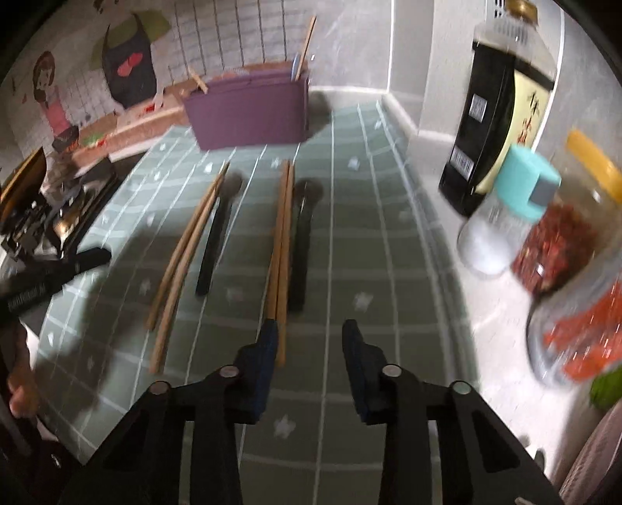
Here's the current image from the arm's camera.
Prompt: Between pixel <160, 156> and pixel <253, 321>, which is nearer the lens? Use a full sentence.
Response: Of pixel <160, 156> and pixel <253, 321>, the one nearer the lens is pixel <253, 321>.

Prompt: Estimate how far from the lens pixel <381, 447> is. Give it in mm. Use a full sentence.
Response: The distance from the camera to pixel <381, 447> is 112 mm.

Prompt: Range to pixel <364, 153>, in mm? Use a full sentence.
Response: Pixel <364, 153> lies at roughly 292 mm from the camera.

Prompt: What distance separates pixel <327, 302> from the camera, in mm? Use a full sentence.
Response: By my estimate, pixel <327, 302> is 177 mm from the camera.

Prompt: How far would I have to move to get from pixel <381, 447> to pixel <398, 236> in a straight line, in mm? Use a full sentence.
Response: The distance separating pixel <381, 447> and pixel <398, 236> is roughly 173 mm.

Prompt: How far is pixel <279, 220> from where the picture was taken, in mm? Use a full sentence.
Response: Pixel <279, 220> is at a depth of 225 mm.

